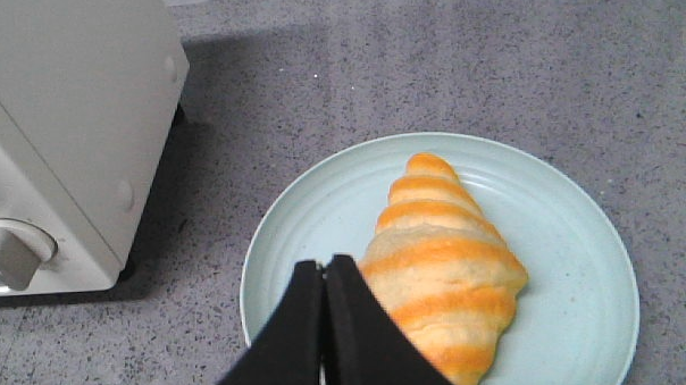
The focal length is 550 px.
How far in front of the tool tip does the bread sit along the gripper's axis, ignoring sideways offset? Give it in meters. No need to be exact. About 0.14 m.
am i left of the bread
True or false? true
